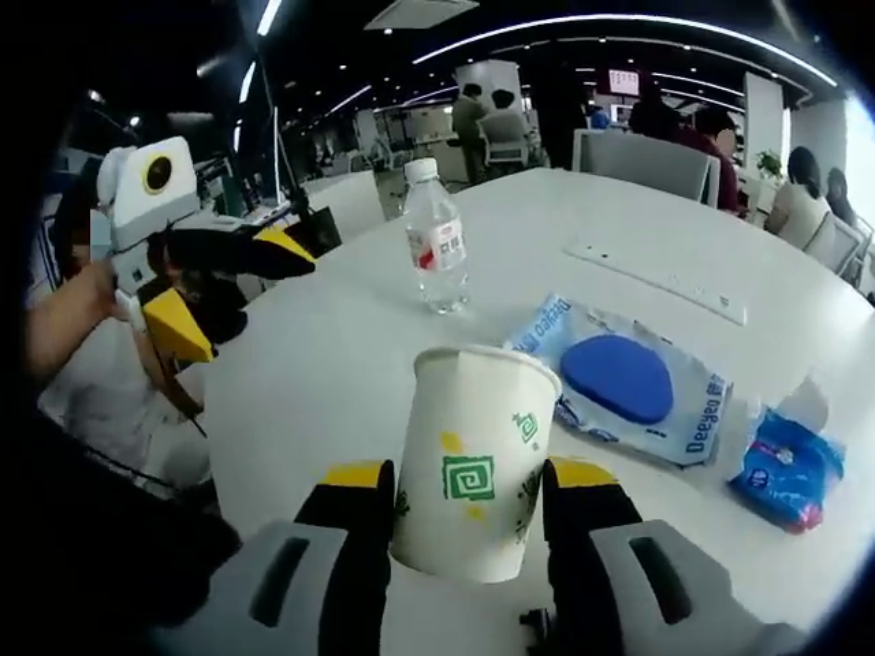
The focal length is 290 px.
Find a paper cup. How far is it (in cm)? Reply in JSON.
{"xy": [481, 413], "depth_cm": 9.3}
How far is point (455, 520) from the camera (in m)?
0.08
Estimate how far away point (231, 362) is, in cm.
36.2
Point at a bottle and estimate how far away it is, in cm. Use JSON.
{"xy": [432, 219], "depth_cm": 27.7}
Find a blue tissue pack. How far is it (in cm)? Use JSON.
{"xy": [673, 424], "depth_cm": 18.4}
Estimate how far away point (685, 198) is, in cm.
62.4
